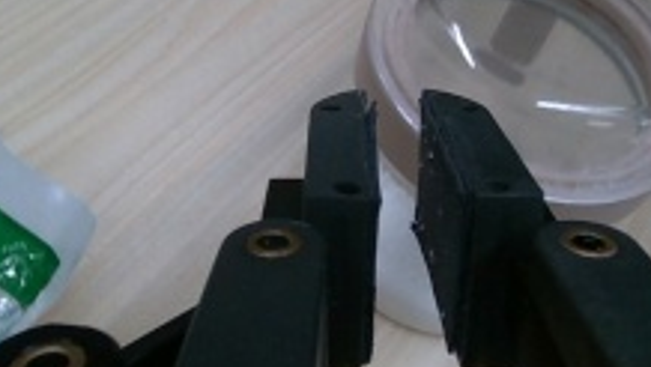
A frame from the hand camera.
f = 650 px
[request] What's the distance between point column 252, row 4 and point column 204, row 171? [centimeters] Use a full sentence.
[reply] The segment joining point column 252, row 4 and point column 204, row 171 has a length of 8.4 cm.
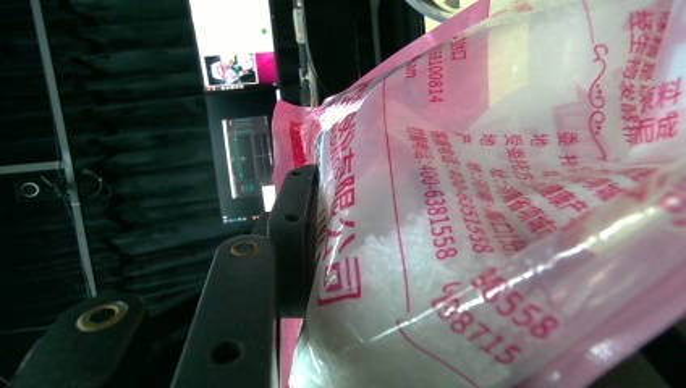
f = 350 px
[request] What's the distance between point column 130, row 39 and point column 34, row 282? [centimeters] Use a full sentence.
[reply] The segment joining point column 130, row 39 and point column 34, row 282 has a length of 204.7 cm.
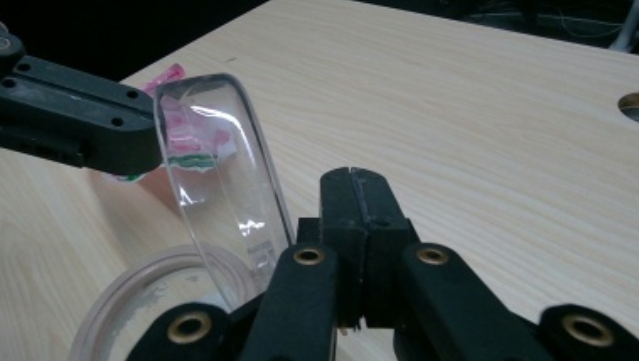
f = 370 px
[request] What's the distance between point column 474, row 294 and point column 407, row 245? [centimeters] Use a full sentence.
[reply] The segment joining point column 474, row 294 and point column 407, row 245 has a length of 1.9 cm.
